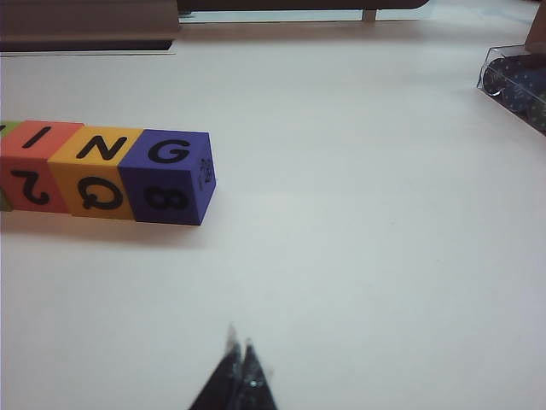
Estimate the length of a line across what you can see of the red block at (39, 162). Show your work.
Actual size ≈ 7.0 cm
Edge pixels: (37, 210), (42, 121)
Size in the image = √((42 − 37)² + (210 − 121)²) = 89 px
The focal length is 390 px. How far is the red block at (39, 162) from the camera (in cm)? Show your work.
Distance = focal length × actual size / size in the image = 390 × 7.0 / 89 = 30.7 cm
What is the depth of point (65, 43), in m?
0.618
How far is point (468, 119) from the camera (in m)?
0.420
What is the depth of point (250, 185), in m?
0.333
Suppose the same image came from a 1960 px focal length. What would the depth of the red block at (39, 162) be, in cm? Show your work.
Distance = focal length × actual size / size in the image = 1960 × 7.0 / 89 = 154.2 cm
